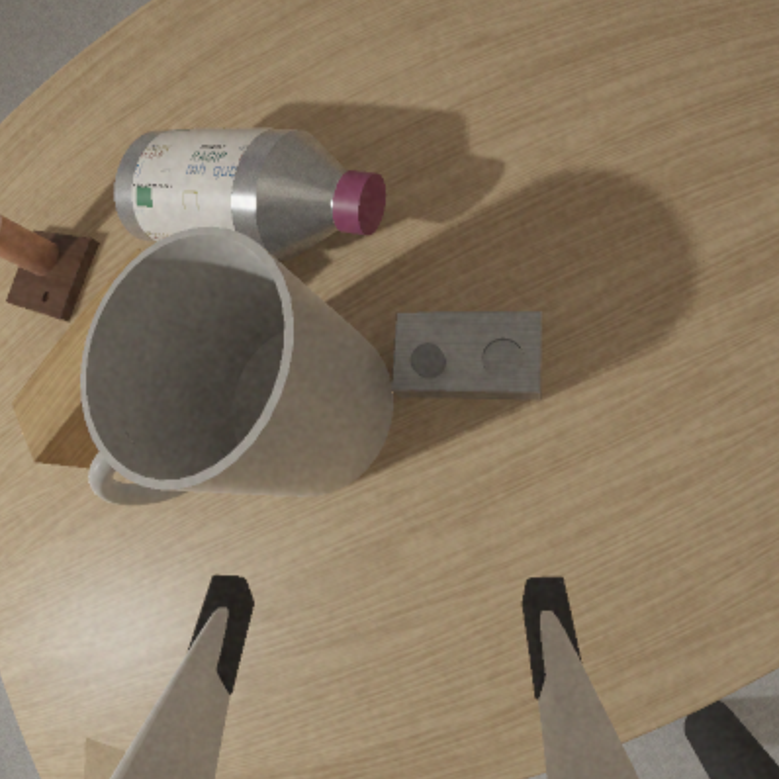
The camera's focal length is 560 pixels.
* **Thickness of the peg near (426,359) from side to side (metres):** 0.014
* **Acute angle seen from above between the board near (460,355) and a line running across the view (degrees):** 4
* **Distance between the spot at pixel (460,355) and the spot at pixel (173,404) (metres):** 0.128
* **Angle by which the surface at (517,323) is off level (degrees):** 0
